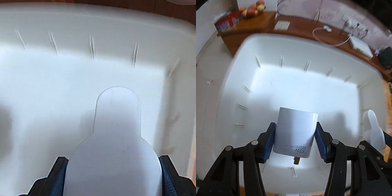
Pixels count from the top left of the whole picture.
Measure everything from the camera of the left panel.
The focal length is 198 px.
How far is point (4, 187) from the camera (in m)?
0.213
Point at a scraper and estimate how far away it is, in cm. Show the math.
Pixel: (114, 159)
Opposite edges: (73, 153), (156, 154)
Span in the image = √((156 - 73)² + (154 - 153)²) = 83 px
True span ≈ 4.5 cm
Distance = focal length · true span / span in the image = 198 · 4.5 / 83 = 10.7 cm
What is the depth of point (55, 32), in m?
0.229
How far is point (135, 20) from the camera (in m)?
0.185
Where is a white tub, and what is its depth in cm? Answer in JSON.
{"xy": [188, 140], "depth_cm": 16.7}
